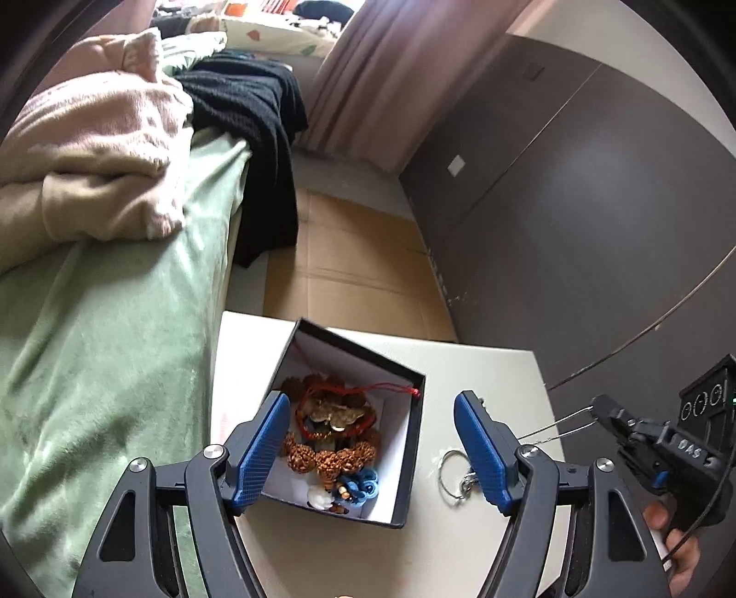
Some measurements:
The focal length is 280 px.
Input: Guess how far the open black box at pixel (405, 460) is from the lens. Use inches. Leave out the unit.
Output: 6.8
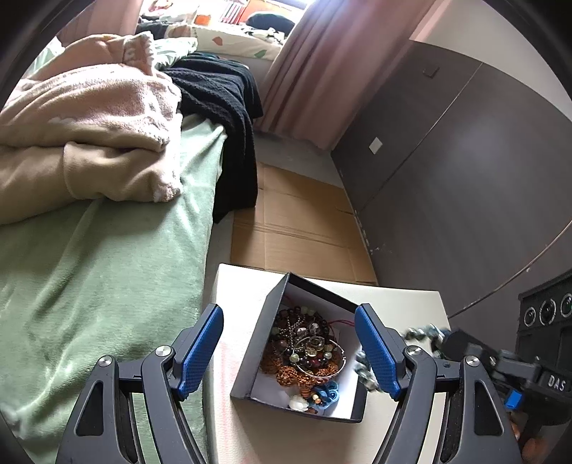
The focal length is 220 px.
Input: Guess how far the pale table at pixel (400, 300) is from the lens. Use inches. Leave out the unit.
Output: 12.6
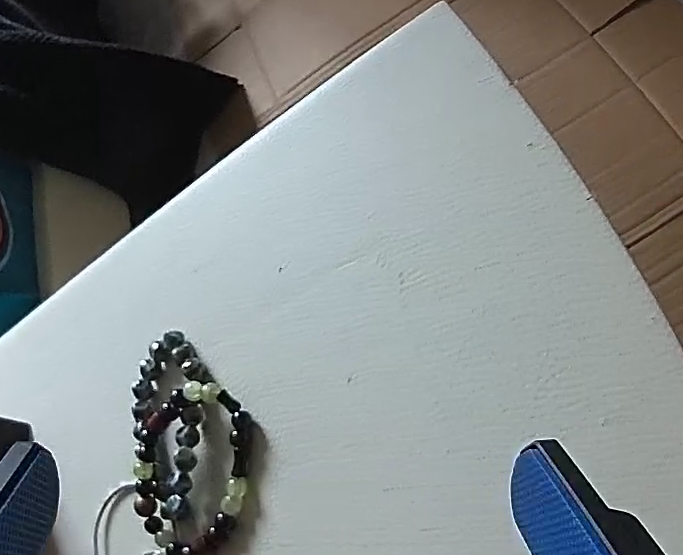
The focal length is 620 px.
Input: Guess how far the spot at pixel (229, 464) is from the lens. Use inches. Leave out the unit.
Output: 9.1
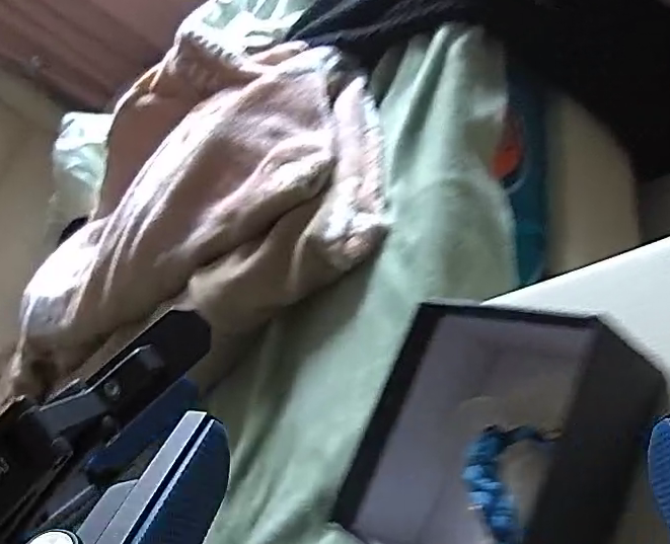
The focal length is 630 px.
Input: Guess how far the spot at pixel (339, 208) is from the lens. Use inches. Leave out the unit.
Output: 19.0
